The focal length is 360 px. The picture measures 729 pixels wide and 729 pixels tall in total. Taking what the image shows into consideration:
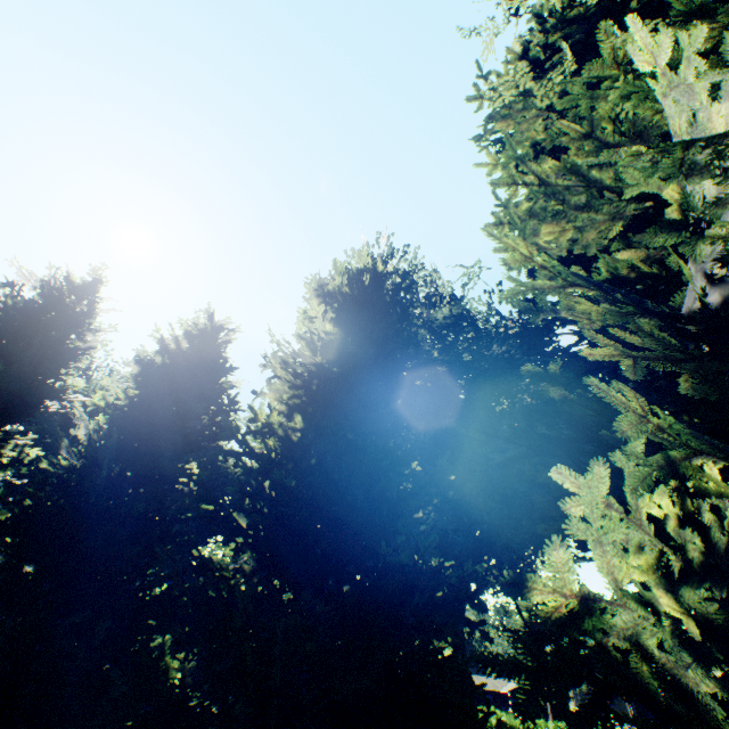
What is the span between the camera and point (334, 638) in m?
6.42

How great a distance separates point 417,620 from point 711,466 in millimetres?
5167

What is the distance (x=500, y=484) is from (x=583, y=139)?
1498 centimetres

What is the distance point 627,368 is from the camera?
12.2 feet

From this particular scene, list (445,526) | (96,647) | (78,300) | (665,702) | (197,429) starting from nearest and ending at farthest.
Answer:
(665,702), (96,647), (197,429), (78,300), (445,526)

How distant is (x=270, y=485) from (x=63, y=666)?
437 cm

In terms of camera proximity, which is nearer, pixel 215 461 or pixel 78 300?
pixel 78 300

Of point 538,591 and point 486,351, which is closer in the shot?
point 538,591

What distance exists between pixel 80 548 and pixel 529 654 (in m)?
7.93

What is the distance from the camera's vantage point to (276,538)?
24.2 feet

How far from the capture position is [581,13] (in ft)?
28.8

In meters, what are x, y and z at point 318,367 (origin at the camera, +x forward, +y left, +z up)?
(9.94, 1.26, -0.08)

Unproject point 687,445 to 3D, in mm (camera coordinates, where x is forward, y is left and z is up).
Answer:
(3078, -2727, -688)

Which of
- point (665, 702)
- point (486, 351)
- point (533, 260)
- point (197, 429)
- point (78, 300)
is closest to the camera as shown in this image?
point (665, 702)

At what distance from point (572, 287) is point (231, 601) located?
23.7 feet

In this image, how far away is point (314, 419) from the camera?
28.3 ft

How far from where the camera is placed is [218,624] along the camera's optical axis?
5.36 meters

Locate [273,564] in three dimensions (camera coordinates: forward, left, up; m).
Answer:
(7.44, 1.85, -4.08)

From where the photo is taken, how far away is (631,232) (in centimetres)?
721

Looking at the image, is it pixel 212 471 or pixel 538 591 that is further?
pixel 212 471

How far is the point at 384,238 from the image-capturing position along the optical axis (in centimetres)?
2273

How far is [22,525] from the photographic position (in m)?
7.43

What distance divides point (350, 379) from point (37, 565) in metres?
7.65
